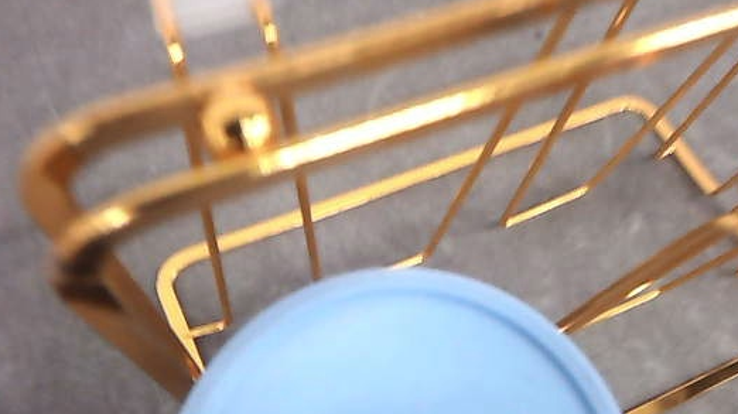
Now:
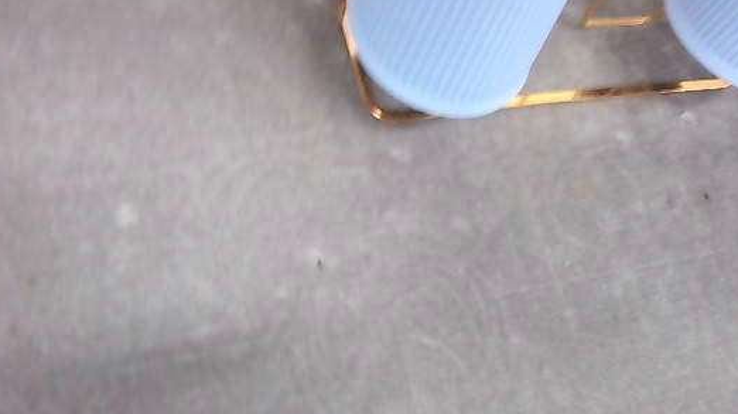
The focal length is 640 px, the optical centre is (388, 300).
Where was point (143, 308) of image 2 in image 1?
out of view
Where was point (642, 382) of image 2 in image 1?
out of view
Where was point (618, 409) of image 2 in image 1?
out of view
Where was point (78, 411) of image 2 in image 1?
out of view
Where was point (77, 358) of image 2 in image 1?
out of view
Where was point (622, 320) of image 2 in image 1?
out of view
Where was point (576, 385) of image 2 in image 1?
out of view
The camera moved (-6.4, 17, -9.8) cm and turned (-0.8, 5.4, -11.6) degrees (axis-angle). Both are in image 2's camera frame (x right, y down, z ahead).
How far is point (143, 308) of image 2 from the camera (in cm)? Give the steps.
Same point in image 1: out of view, so can't triangulate
Depth ≈ 25.6 cm
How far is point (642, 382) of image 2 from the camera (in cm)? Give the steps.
Same point in image 1: out of view, so can't triangulate
Depth ≈ 30.8 cm
